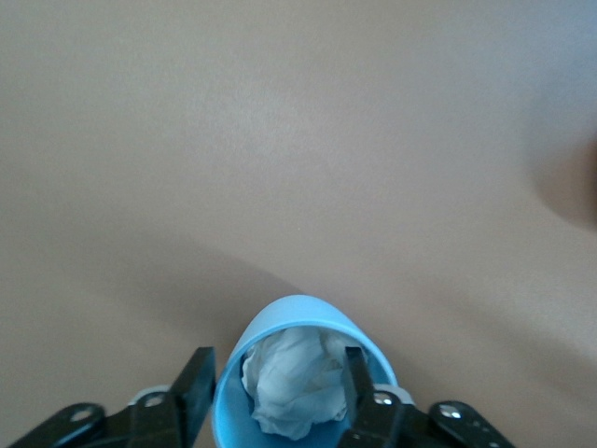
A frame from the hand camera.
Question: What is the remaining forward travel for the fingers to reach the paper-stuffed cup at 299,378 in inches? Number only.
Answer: 0.7

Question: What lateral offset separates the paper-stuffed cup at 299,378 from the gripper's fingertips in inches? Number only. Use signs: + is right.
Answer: 0.4

